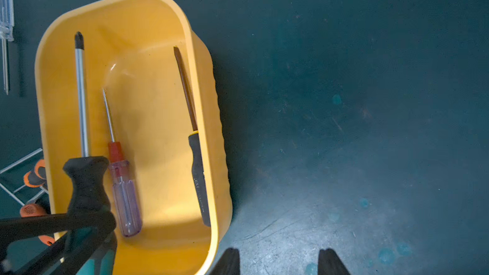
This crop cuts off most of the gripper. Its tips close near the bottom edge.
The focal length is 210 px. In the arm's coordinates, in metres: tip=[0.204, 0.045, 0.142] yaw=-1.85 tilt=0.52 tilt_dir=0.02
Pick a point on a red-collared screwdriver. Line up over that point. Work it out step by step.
Red-collared screwdriver: pixel (124, 190)
Spot straight below the gripper: (295, 197)
Offset right in the picture ≈ -0.199 m
Offset up in the picture ≈ 0.004 m
Picture right, in the arm's axes = (cos(yaw), sin(yaw)) = (cos(-1.85), sin(-1.85)) = (-0.276, -0.961)
Picture up, in the arm's axes = (-sin(yaw), cos(yaw)) = (0.961, -0.276)
Move = offset right × picture right + offset up × picture up = -0.199 × (-0.276, -0.961) + 0.004 × (0.961, -0.276) = (0.059, 0.190) m
New position = tip + move = (0.204, 0.045) + (0.059, 0.190) = (0.263, 0.235) m
Distance to move = √(0.059² + 0.190²) = 0.199 m
Lined up already (within 0.02 m)? 0.199 ≥ 0.02, so no
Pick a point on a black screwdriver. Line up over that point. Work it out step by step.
Black screwdriver: pixel (197, 178)
Spot straight below the gripper: (295, 197)
Offset right in the picture ≈ -0.101 m
Offset up in the picture ≈ 0.021 m
Picture right, in the arm's axes = (cos(yaw), sin(yaw)) = (cos(-1.85), sin(-1.85)) = (-0.276, -0.961)
Picture up, in the arm's axes = (-sin(yaw), cos(yaw)) = (0.961, -0.276)
Move = offset right × picture right + offset up × picture up = -0.101 × (-0.276, -0.961) + 0.021 × (0.961, -0.276) = (0.048, 0.091) m
New position = tip + move = (0.204, 0.045) + (0.048, 0.091) = (0.252, 0.136) m
Distance to move = √(0.048² + 0.091²) = 0.103 m
Lined up already (within 0.02 m)? 0.103 ≥ 0.02, so no
